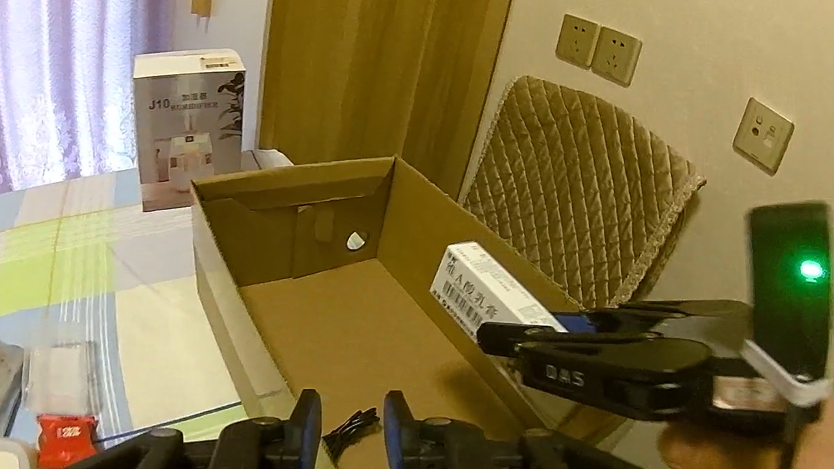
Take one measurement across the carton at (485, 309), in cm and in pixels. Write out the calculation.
Physical span: about 4.5 cm
Endpoints: (464, 331), (515, 279)
Apparent span = sqrt((515 - 464)^2 + (331 - 279)^2) = 73 px
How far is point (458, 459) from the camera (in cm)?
8.4
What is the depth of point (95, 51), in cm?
109.2
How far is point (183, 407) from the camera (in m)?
0.348
